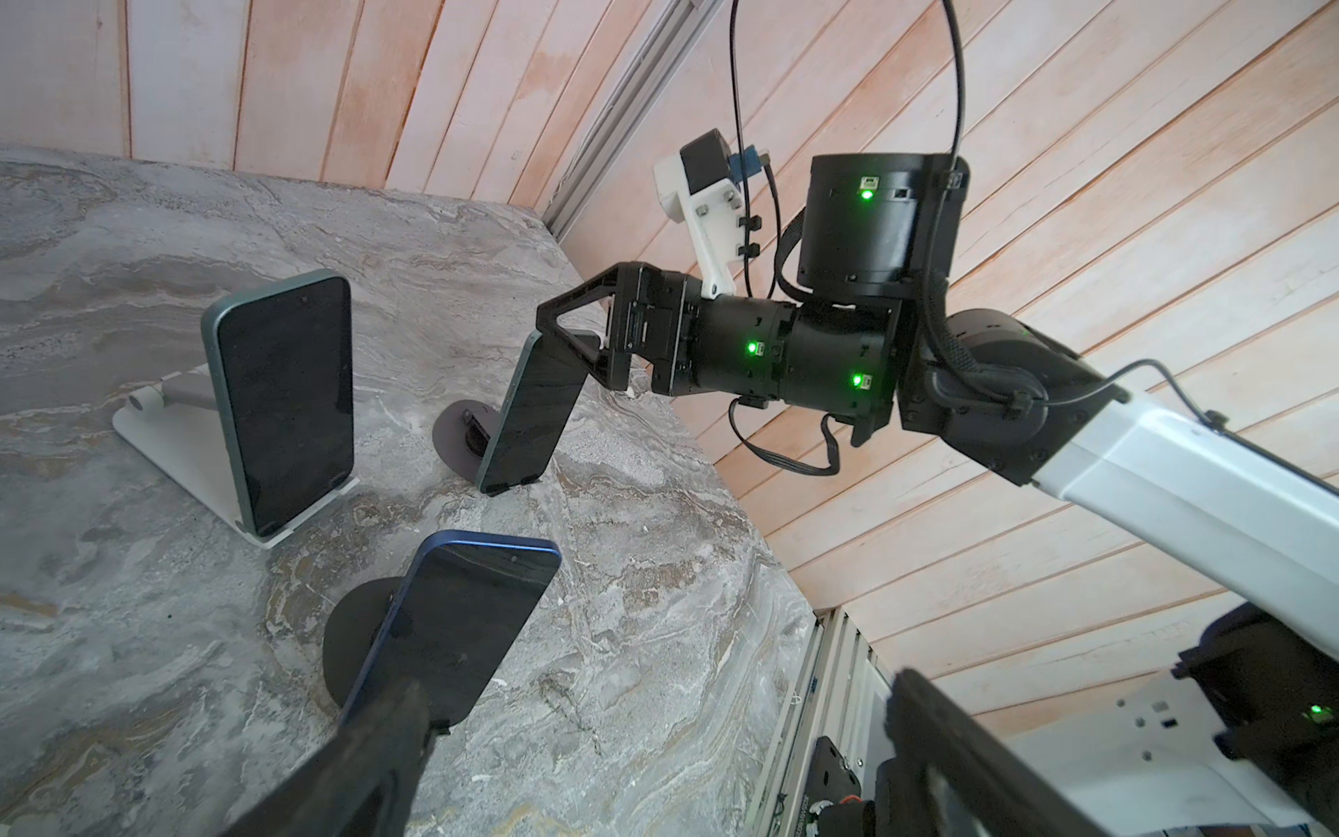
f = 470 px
In the real world, how wide is the green phone at pixel [276, 333]? A rough figure will do. The width of the green phone at pixel [276, 333] is 0.07 m.
Please report the distance between the lens and the blue phone at pixel [476, 579]. A rough figure will do. From the viewpoint of this photo, the blue phone at pixel [476, 579] is 0.23 m away.
Which is closer to where the photo was taken from, the green phone at pixel [276, 333] or the white stand at pixel [174, 431]? Depth-wise, of the green phone at pixel [276, 333] and the white stand at pixel [174, 431], the nearer is the green phone.
